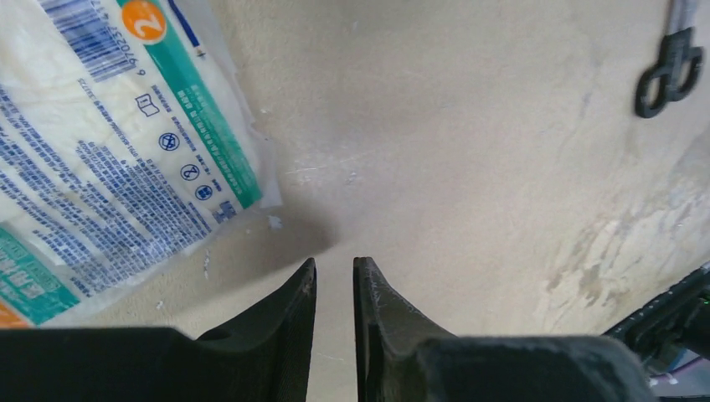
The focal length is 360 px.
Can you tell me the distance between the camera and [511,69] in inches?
6.81

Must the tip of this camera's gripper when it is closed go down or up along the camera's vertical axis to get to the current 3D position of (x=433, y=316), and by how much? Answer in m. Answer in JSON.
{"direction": "down", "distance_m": 0.042}

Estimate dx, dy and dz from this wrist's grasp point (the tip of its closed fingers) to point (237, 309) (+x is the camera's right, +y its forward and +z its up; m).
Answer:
(-0.045, 0.005, -0.020)

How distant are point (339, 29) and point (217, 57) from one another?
0.045 meters

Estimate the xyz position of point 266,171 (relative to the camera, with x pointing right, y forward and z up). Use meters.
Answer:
(-0.036, 0.138, 0.013)

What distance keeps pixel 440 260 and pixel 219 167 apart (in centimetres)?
12.9

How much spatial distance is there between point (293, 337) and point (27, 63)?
0.310 feet

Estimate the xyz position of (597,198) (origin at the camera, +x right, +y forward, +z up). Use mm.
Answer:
(165, 248, 5)

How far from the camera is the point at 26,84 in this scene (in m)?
0.090

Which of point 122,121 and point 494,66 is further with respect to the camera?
point 494,66

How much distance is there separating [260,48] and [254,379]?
0.343ft

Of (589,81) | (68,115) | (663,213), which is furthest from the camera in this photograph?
(663,213)

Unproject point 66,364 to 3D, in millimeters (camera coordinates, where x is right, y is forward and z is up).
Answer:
(-27, 32, -15)

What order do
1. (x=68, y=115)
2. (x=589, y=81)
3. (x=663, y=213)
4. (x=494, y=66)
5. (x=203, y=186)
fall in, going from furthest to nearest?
(x=663, y=213) → (x=589, y=81) → (x=494, y=66) → (x=203, y=186) → (x=68, y=115)

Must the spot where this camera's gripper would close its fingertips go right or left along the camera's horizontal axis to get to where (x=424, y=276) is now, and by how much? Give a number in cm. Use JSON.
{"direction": "right", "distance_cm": 4.3}

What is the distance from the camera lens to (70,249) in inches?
4.38

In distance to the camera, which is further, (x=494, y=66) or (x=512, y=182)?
(x=512, y=182)

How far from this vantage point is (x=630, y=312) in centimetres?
34.9

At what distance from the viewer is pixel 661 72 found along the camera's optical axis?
221mm

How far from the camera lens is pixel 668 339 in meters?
0.393

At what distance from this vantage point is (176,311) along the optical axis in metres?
0.141

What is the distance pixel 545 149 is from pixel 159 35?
195mm

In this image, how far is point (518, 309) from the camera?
253mm

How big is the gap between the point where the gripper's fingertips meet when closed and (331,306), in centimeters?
3.7

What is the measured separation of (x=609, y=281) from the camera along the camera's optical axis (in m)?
0.303

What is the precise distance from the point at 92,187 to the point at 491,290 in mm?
214

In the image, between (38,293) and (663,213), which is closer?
(38,293)
